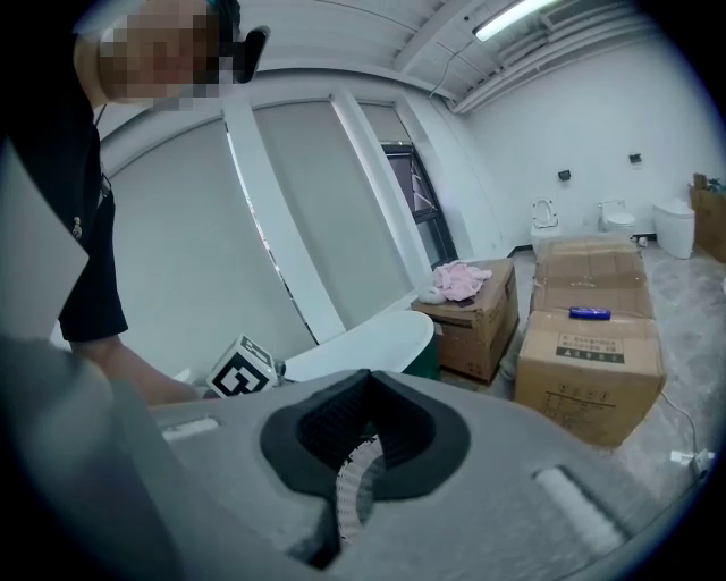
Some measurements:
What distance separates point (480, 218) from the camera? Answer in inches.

76.5 in.

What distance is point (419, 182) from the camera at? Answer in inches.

76.7 in.

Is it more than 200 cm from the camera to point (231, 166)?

Nope.

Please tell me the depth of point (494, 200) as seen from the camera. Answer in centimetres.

215.4 cm.

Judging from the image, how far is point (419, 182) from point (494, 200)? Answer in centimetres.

133.3 cm.

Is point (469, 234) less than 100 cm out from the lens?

Nope.

